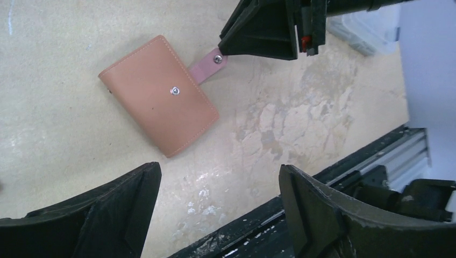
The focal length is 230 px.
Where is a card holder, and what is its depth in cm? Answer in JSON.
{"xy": [149, 80], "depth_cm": 22.4}
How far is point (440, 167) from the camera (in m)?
0.549
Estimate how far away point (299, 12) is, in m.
0.181
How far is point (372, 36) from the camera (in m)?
0.386
